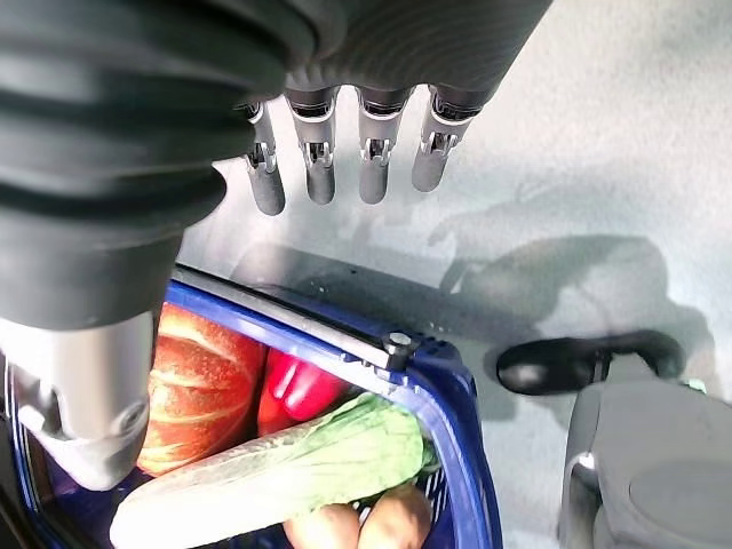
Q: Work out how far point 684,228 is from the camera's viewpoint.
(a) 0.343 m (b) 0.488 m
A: b
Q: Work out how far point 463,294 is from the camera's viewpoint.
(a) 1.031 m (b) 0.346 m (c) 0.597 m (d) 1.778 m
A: c
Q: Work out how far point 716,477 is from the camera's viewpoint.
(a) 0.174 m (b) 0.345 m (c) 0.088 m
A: a
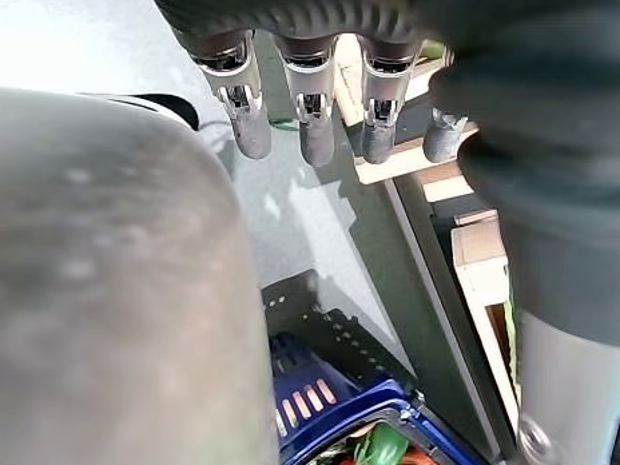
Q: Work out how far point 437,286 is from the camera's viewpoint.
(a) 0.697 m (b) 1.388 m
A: a
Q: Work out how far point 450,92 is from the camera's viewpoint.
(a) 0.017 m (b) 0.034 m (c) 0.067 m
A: c
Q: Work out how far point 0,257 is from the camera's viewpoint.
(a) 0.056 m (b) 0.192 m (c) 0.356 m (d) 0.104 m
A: d
